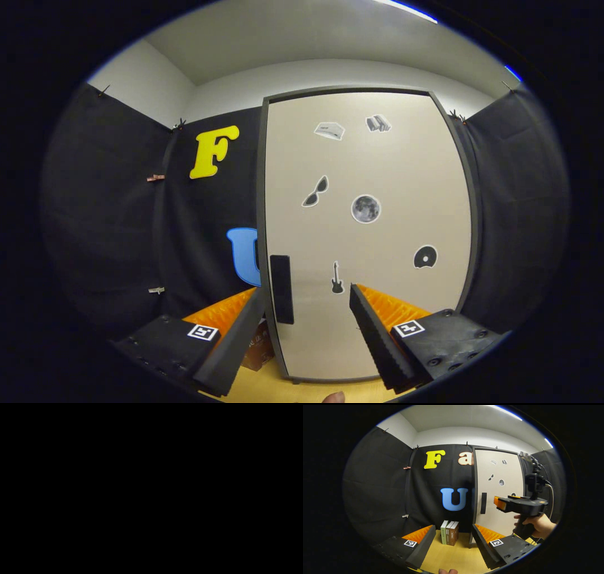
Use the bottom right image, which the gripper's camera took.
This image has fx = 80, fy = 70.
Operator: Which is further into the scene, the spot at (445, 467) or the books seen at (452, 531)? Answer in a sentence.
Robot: Seen from the camera, of the spot at (445, 467) and the books seen at (452, 531) the further one is the spot at (445, 467).
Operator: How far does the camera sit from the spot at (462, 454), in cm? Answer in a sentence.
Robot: From the lens, the spot at (462, 454) is about 91.5 centimetres away.
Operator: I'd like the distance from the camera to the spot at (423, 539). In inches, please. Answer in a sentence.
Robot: Along the camera's viewing axis, the spot at (423, 539) is 3.3 inches out.
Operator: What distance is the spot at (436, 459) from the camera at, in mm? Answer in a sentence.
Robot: The spot at (436, 459) has a depth from the camera of 909 millimetres.
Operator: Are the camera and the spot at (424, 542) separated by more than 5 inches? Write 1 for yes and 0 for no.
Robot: 0
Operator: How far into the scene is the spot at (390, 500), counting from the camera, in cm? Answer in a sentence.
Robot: The range from the camera to the spot at (390, 500) is 54.1 centimetres.
